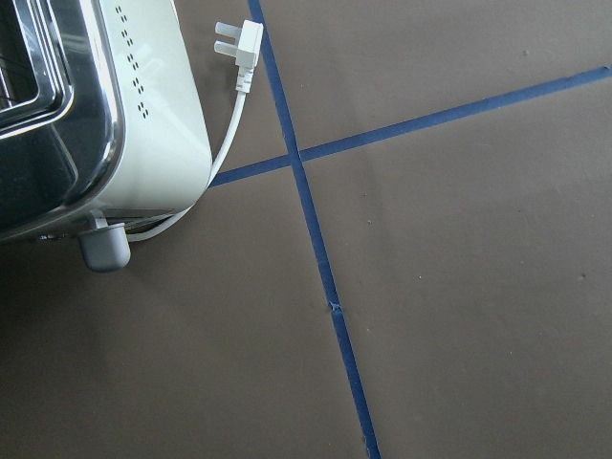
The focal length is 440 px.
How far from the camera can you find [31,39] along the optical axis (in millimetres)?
199

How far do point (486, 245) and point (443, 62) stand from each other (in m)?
0.155

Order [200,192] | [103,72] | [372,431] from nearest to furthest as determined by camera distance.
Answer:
1. [103,72]
2. [200,192]
3. [372,431]

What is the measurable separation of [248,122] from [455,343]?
257 mm

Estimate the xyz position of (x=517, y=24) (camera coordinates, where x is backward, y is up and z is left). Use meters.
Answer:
(-0.362, 0.170, -0.172)

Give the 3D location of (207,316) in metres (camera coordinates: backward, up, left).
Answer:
(-0.389, -0.074, 0.086)

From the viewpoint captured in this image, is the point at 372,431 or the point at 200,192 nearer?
the point at 200,192

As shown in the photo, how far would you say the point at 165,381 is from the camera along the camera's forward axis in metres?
0.393

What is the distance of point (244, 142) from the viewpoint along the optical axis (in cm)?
38.2

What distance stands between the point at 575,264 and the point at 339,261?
0.633 ft

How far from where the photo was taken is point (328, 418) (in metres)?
0.384

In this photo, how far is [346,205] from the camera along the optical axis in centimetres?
37.7

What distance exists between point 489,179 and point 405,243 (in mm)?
86

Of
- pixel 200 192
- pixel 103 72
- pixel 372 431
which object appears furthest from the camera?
pixel 372 431

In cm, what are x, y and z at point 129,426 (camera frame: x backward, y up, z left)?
(-39.7, -17.3, 15.8)

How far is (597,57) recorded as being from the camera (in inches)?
14.10

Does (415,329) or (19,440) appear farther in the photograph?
(19,440)

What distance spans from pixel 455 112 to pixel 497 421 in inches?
10.29

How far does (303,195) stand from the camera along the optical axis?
37.9cm

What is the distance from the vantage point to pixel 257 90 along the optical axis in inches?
14.93

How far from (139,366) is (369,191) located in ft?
0.834

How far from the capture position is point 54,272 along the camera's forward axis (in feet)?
1.303

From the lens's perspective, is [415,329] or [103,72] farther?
[415,329]
